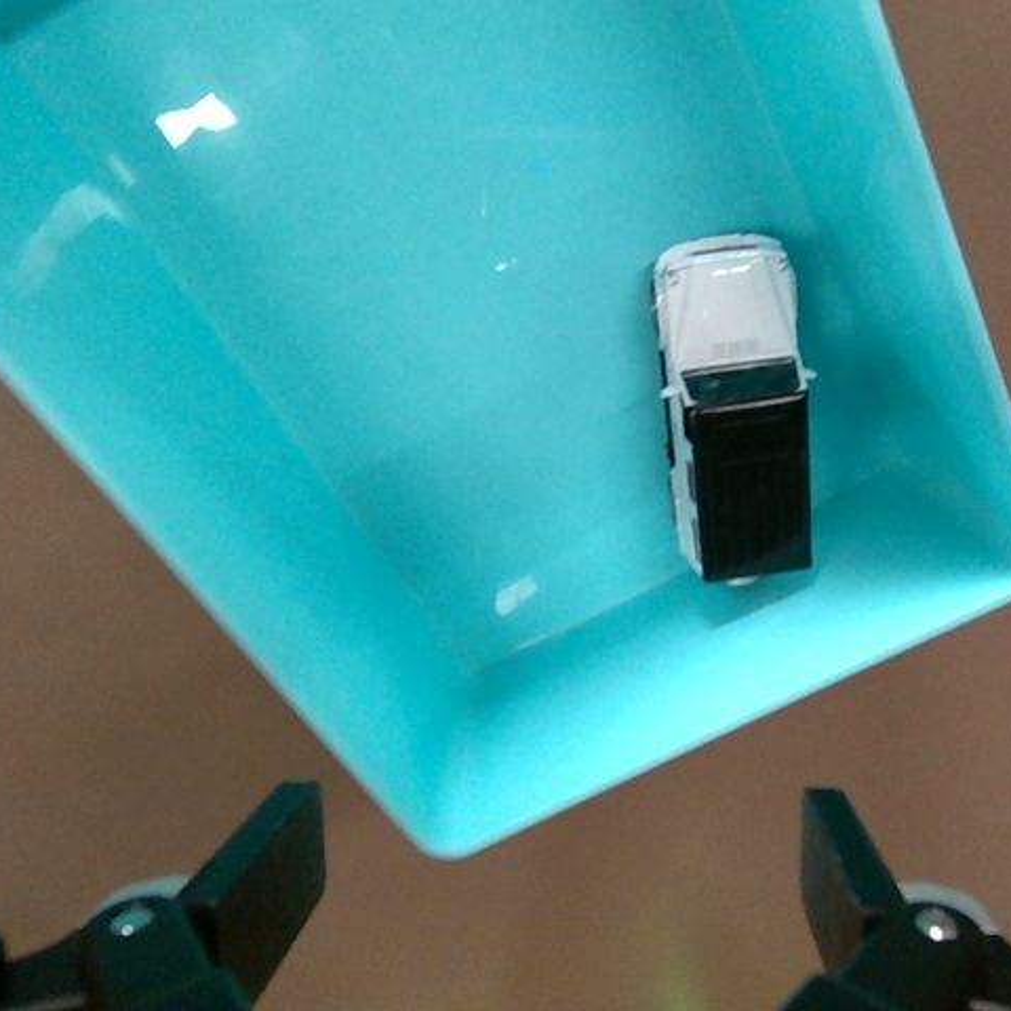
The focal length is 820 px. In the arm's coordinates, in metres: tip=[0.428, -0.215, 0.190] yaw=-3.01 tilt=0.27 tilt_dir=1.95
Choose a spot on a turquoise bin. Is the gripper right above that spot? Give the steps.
Turquoise bin: pixel (304, 262)
Spot straight below the gripper: (561, 476)
Error right in the picture ≈ -0.093 m
Error up in the picture ≈ 0.091 m
Picture right, in the arm's axes = (cos(yaw), sin(yaw)) = (cos(-3.01), sin(-3.01)) = (-0.991, -0.131)
Picture up, in the arm's axes = (-sin(yaw), cos(yaw)) = (0.131, -0.991)
Move = error right · picture right + error up · picture up = -0.093 · (-0.991, -0.131) + 0.091 · (0.131, -0.991) = (0.104, -0.078) m
Goal = tip + move = (0.428, -0.215) + (0.104, -0.078) = (0.532, -0.293) m
Distance to move = √(0.104² + (-0.078)²) = 0.130 m
Lined up (within 0.02 m)? 0.130 ≥ 0.02, so no
